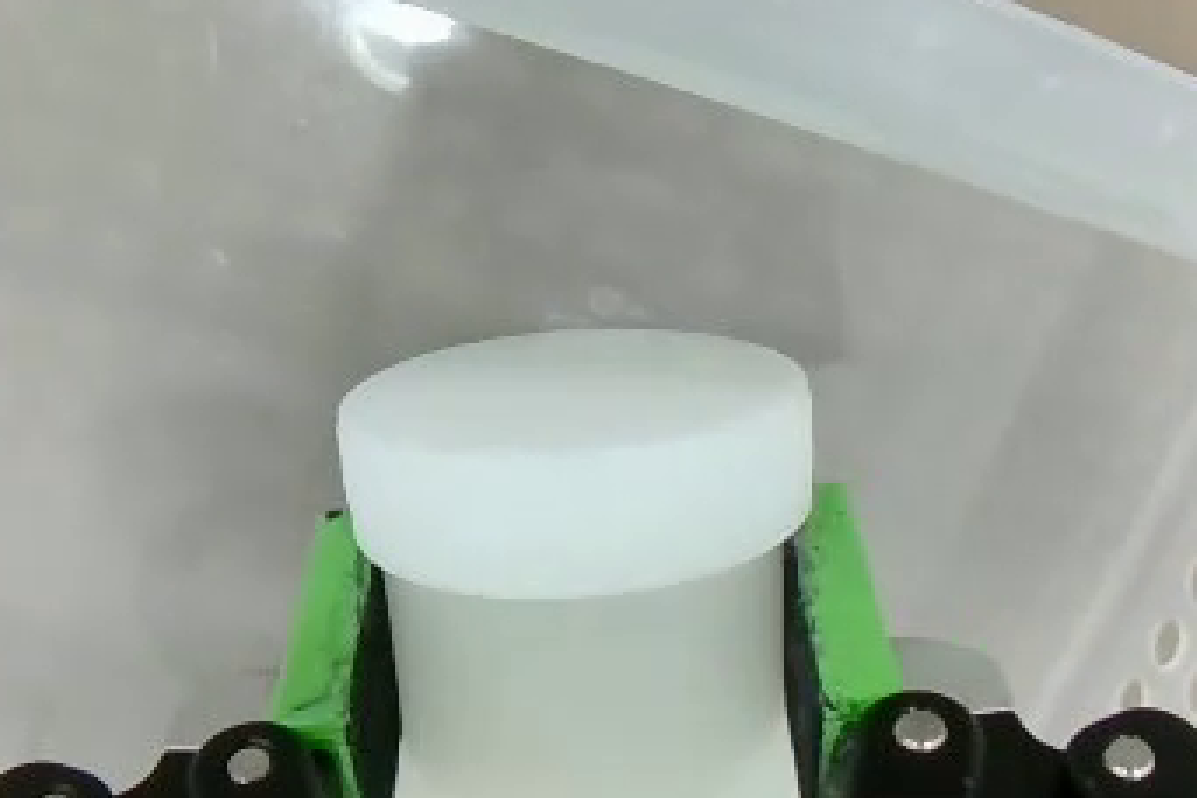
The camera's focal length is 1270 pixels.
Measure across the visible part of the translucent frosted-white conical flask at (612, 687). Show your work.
Physical size ≈ 4.0 cm
Edges: (402, 693), (777, 684)
Size in the image = √((777 - 402)² + (693 - 684)²) = 375 px
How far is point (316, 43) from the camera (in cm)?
14.9
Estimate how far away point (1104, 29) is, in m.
0.153
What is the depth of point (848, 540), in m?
0.136
